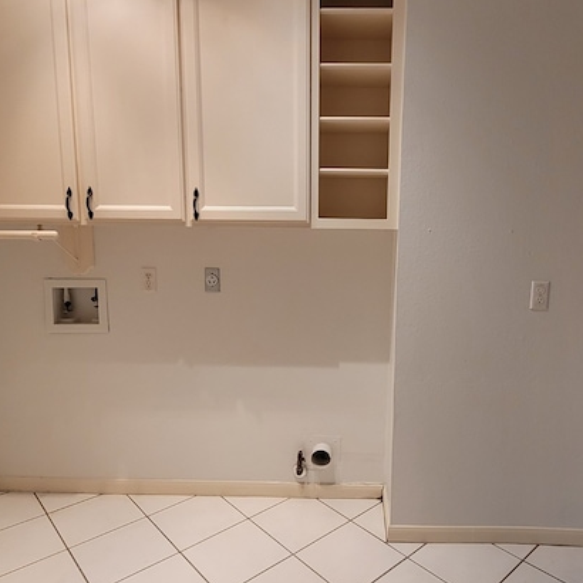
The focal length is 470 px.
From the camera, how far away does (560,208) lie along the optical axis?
176 centimetres

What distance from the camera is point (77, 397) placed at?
2.49 meters

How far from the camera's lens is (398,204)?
6.07ft

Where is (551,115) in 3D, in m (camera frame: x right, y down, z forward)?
(1.00, -0.67, 1.71)

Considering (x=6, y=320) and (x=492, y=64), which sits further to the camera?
(x=6, y=320)

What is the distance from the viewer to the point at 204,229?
227 cm

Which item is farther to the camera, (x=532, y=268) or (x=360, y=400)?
(x=360, y=400)

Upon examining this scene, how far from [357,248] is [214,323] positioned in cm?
78

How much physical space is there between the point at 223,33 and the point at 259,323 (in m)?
1.24

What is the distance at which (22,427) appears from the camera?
2540 mm

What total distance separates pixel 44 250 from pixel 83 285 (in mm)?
233

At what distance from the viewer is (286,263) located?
2.25m

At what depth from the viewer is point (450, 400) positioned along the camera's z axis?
1.94 meters

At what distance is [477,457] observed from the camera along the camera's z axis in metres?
1.97

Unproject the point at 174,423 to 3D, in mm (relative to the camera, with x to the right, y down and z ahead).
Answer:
(-573, 661, 2452)

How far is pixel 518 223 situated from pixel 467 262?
25 cm

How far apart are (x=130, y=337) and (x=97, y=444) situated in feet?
1.93

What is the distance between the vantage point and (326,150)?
2126mm

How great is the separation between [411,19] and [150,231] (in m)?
1.44

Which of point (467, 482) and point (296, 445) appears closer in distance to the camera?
point (467, 482)

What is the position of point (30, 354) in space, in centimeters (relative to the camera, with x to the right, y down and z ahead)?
(-126, 31, 247)
